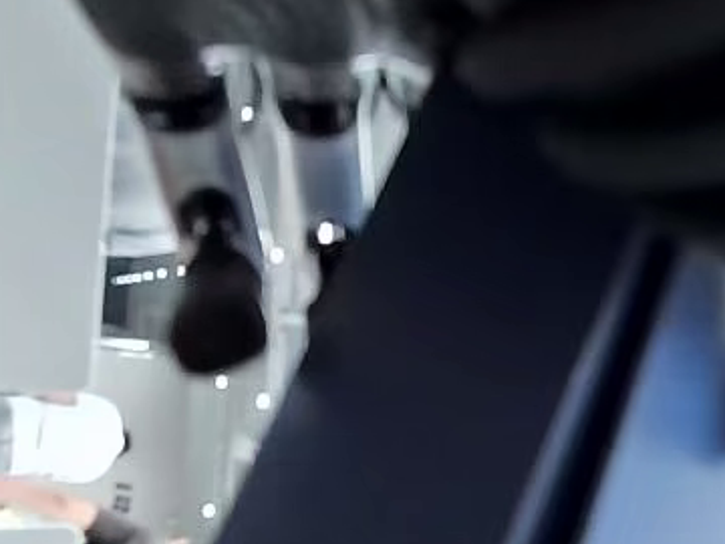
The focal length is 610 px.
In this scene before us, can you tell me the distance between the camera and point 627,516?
3.12 inches

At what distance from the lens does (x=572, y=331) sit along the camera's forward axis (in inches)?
2.97

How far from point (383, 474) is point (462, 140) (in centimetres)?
4.9

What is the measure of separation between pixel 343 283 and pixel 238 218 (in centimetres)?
3.1

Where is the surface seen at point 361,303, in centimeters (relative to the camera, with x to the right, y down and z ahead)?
(0.0, 0.5, 9.1)

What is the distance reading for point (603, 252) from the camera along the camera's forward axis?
7.6cm

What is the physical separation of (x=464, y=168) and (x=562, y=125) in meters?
0.027

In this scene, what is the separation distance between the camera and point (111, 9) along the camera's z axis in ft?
0.266

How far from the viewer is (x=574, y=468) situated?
0.074 meters

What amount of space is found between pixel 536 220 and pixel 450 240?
1.3cm

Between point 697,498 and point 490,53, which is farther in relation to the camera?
point 697,498

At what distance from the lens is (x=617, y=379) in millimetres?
77

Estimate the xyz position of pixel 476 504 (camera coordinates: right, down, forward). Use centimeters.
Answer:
(1.4, 2.9, 7.3)

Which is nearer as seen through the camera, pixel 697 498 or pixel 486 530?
pixel 486 530

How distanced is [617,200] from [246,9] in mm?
49

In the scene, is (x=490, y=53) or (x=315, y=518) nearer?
(x=490, y=53)

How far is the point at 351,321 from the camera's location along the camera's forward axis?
91mm

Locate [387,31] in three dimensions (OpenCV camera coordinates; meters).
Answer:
(0.003, -0.025, 0.068)

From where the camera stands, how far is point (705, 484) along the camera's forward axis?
93 mm

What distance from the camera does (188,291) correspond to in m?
0.098

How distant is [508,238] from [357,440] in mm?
35
